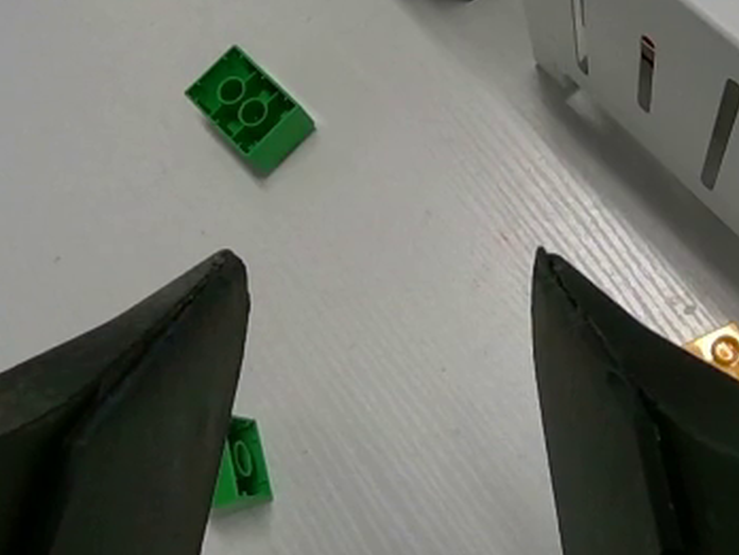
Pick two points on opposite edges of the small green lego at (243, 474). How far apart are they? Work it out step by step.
Physical size ≈ 3.2 cm
Opposite edges: (243, 419), (243, 507)
Apparent size = 507 - 419 = 88 px
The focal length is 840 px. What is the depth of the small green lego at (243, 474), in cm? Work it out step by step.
Depth = focal length × physical size / apparent size = 840 × 3.2 / 88 = 30.5 cm
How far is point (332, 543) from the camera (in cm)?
30.8
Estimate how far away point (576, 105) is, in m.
0.35
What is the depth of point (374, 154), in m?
0.36
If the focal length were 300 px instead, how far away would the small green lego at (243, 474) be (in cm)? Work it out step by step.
Depth = focal length × physical size / apparent size = 300 × 3.2 / 88 = 10.9 cm
